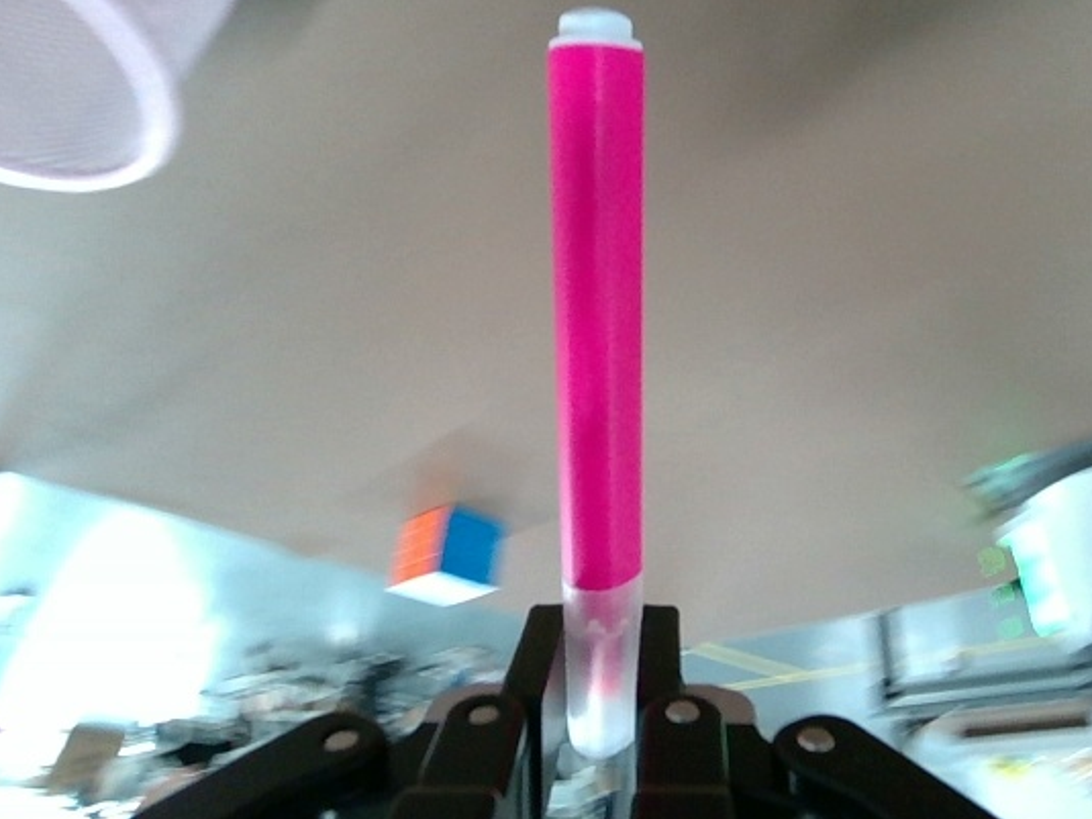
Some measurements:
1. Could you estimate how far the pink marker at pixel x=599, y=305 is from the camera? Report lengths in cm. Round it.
12 centimetres
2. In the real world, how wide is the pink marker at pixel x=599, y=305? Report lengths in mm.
13 millimetres
